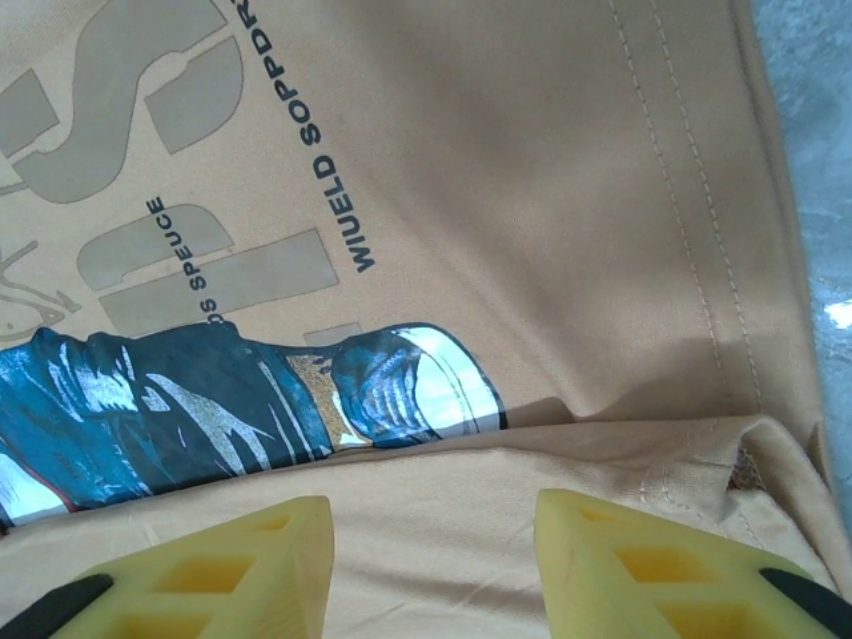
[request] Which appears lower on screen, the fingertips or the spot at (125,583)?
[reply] the spot at (125,583)
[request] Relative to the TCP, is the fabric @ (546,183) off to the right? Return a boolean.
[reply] true
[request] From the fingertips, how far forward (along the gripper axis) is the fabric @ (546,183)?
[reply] about 4.9 centimetres
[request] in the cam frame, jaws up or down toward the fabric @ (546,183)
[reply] up
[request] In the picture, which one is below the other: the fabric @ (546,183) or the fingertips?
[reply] the fingertips
